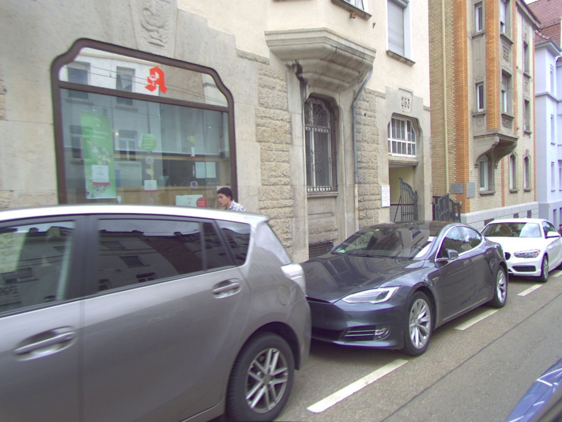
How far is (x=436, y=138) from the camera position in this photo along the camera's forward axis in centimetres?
1513

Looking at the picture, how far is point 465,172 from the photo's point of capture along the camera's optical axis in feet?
47.3

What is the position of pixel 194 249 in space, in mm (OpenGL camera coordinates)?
(-950, -403, -3808)

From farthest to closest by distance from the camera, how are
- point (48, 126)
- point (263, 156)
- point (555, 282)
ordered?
point (555, 282), point (263, 156), point (48, 126)

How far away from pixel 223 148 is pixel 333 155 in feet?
10.8

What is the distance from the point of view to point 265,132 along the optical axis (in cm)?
709

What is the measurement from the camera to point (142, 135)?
5.71 metres

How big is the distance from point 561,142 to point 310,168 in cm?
2686

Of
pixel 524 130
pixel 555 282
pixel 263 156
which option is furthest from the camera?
pixel 524 130

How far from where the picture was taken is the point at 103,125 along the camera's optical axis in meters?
5.28

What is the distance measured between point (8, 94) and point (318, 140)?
20.6ft

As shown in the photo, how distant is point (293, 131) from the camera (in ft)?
25.2

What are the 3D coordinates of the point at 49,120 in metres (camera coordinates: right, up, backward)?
(-3.10, 1.17, -4.54)

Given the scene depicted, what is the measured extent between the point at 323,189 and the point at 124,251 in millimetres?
6244

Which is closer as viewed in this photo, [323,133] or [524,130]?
[323,133]

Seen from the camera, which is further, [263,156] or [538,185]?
[538,185]

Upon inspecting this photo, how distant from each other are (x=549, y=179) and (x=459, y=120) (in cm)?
1476

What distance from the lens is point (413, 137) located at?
12.0 meters

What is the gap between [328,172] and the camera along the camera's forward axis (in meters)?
9.32

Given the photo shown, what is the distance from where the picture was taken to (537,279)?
8263 millimetres

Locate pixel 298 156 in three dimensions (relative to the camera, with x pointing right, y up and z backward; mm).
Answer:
(387, 1175, -7791)

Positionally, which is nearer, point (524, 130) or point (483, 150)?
point (483, 150)

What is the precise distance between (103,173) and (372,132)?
7.10 meters
